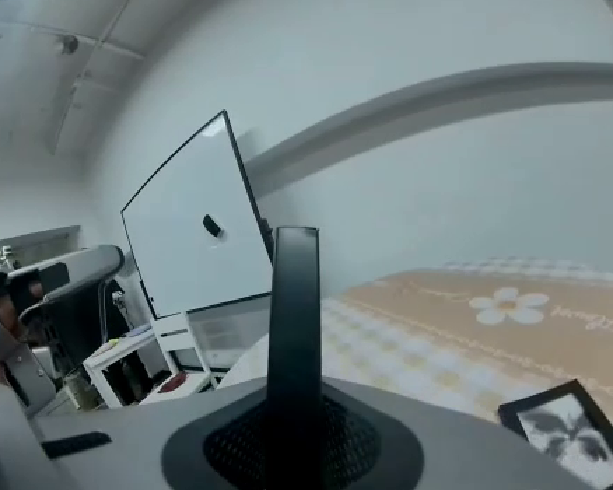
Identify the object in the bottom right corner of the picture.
It is a black-framed black-and-white picture.
how far away is pixel <304, 168> from the camera in this shot
In cm, please.
103.1 cm
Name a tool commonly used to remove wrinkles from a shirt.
A clothes iron
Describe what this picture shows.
A wide-angle view of a white-walled room shows a tilted whiteboard, a table with a checked and peach floral cloth, a framed black-and-white picture, and a white chair, with a black gripper part in the foreground.
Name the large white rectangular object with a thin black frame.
It is a whiteboard.
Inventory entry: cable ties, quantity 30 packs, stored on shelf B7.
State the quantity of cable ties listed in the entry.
30 packs
